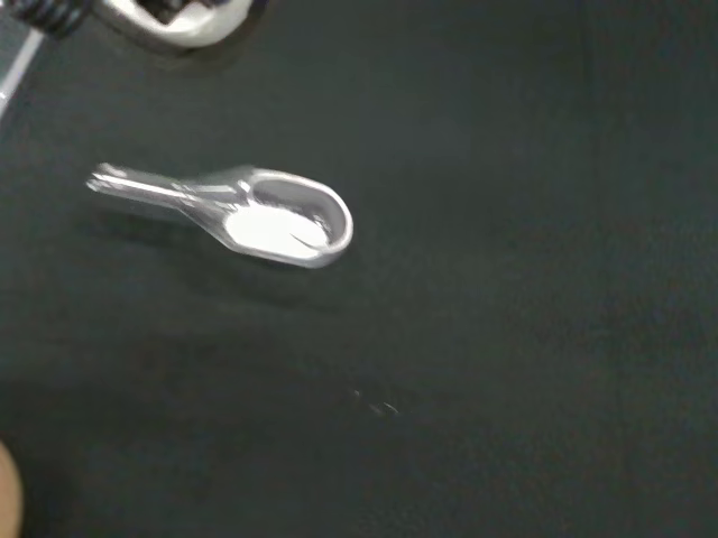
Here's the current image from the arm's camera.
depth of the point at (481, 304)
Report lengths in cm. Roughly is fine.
30
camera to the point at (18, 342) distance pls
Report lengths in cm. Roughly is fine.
25
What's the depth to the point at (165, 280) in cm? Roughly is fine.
27
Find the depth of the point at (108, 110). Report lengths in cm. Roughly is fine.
31
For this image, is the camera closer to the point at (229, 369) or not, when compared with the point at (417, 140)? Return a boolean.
true
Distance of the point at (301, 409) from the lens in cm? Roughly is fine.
25
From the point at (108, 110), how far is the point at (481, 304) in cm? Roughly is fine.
19
